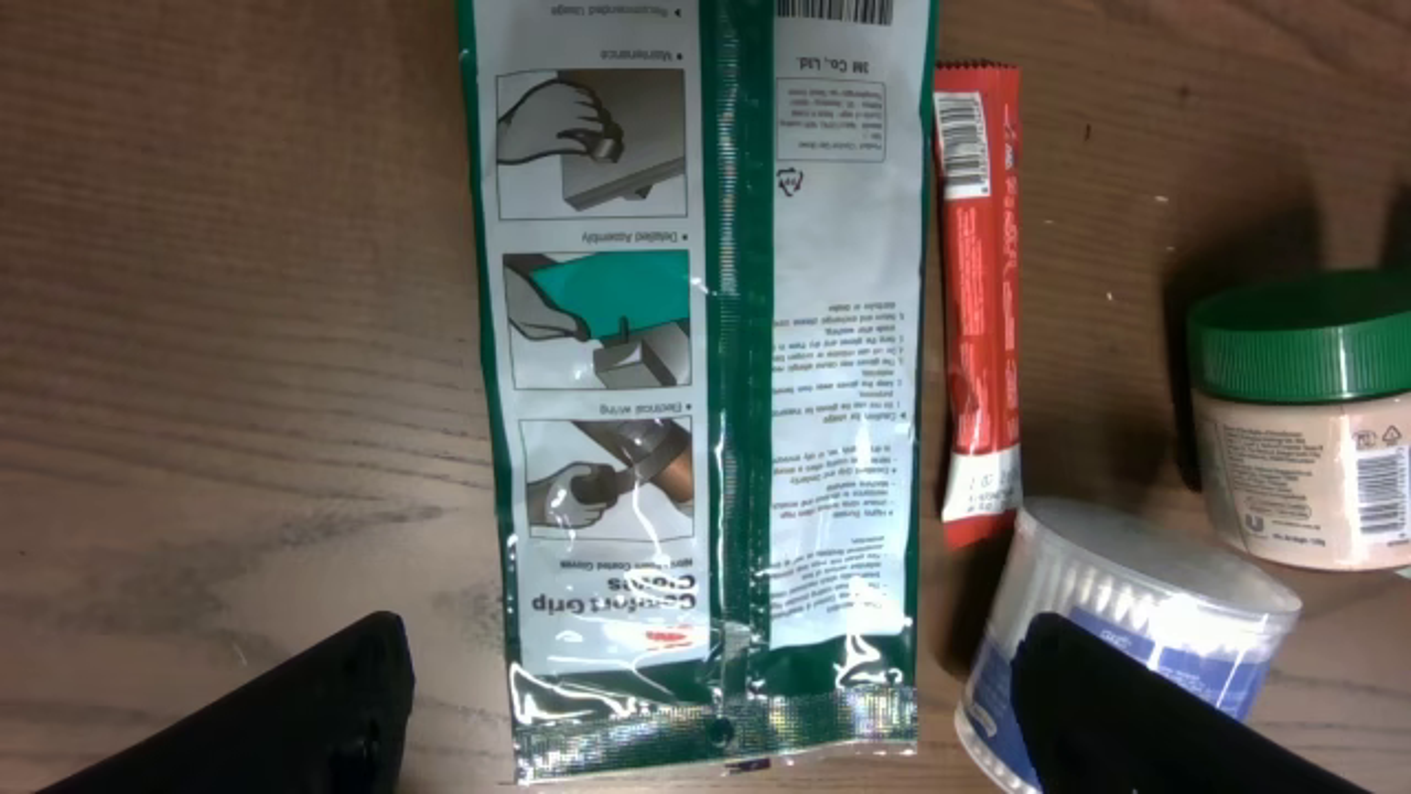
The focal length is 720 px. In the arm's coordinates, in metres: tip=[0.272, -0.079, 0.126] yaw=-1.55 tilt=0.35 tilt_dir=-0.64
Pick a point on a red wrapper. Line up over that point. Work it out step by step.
Red wrapper: at (977, 89)
Where the gripper would land: (620, 439)
Error right in the picture ≈ 0.112 m
Error up in the picture ≈ 0.105 m
Picture right, in the arm's axes = (cos(yaw), sin(yaw)) = (cos(-1.55), sin(-1.55)) = (0.021, -1.000)
Picture up, in the arm's axes = (-sin(yaw), cos(yaw)) = (1.000, 0.021)
Move = error right · picture right + error up · picture up = 0.112 · (0.021, -1.000) + 0.105 · (1.000, 0.021) = (0.107, -0.110) m
Goal = tip + move = (0.272, -0.079) + (0.107, -0.110) = (0.379, -0.189) m
Length of the move = √(0.107² + (-0.110)²) = 0.153 m
Already lined up (within 0.02 m)? 0.153 ≥ 0.02, so no
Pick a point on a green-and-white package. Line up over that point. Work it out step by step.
Green-and-white package: at (702, 131)
Where the gripper would land: (620, 439)
Error right in the picture ≈ 0.023 m
Error up in the picture ≈ 0.086 m
Picture right, in the arm's axes = (cos(yaw), sin(yaw)) = (cos(-1.55), sin(-1.55)) = (0.021, -1.000)
Picture up, in the arm's axes = (-sin(yaw), cos(yaw)) = (1.000, 0.021)
Move = error right · picture right + error up · picture up = 0.023 · (0.021, -1.000) + 0.086 · (1.000, 0.021) = (0.086, -0.021) m
Goal = tip + move = (0.272, -0.079) + (0.086, -0.021) = (0.358, -0.100) m
Length of the move = √(0.086² + (-0.021)²) = 0.089 m
Already lined up (within 0.02 m)? 0.089 ≥ 0.02, so no
